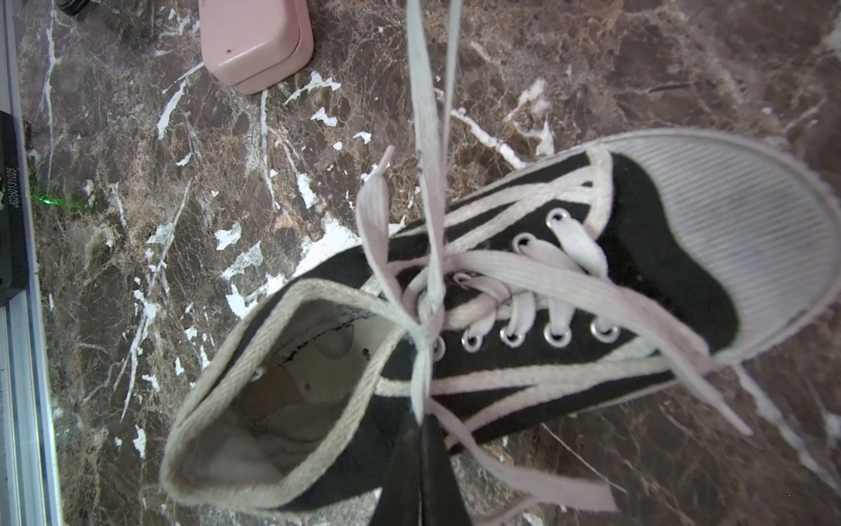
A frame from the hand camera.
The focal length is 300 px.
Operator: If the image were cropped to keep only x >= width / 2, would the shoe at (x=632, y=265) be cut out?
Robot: no
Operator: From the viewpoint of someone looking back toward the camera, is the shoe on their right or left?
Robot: left
